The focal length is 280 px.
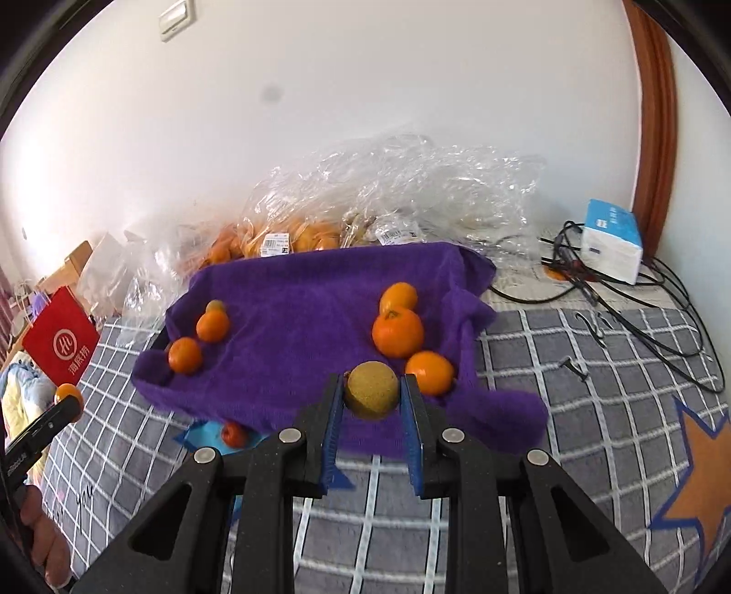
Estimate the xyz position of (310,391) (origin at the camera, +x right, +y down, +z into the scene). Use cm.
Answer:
(-5.0, 6.7, 22.3)

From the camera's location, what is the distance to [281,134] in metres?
0.38

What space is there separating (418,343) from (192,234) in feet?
1.37

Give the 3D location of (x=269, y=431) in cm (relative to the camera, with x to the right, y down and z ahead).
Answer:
(-7.7, 9.1, 19.0)

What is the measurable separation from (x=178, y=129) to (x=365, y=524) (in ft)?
2.17

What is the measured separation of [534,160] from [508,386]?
28.0 cm

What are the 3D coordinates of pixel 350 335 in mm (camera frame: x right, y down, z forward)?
(-19, 23, 261)

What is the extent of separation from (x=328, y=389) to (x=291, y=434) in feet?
0.10

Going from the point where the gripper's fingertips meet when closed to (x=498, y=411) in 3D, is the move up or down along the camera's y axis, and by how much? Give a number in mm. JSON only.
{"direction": "down", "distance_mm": 25}

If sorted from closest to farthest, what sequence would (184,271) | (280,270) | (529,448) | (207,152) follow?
1. (529,448)
2. (280,270)
3. (184,271)
4. (207,152)

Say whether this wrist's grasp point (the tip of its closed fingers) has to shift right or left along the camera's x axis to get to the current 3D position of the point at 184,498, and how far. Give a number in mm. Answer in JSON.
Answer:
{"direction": "left", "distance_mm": 49}

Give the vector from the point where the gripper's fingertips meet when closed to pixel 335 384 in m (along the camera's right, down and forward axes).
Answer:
(-0.015, -0.007, -0.021)

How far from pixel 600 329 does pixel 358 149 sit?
1.261 feet

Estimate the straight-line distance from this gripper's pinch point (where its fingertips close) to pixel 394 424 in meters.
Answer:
0.04

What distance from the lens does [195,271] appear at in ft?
1.22

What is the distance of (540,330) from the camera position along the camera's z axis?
0.23 metres

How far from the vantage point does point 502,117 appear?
0.31 meters

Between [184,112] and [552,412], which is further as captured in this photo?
[184,112]

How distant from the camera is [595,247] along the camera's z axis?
0.27 metres

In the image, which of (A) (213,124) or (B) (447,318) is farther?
(A) (213,124)

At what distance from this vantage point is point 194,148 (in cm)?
39.8

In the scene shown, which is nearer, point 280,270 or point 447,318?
point 447,318

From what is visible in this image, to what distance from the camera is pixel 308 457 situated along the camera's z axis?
2.81 inches

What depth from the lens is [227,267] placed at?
348mm

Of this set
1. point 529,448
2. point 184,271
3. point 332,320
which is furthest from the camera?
point 184,271

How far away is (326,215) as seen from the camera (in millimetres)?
397

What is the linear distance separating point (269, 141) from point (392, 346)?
1.309 ft
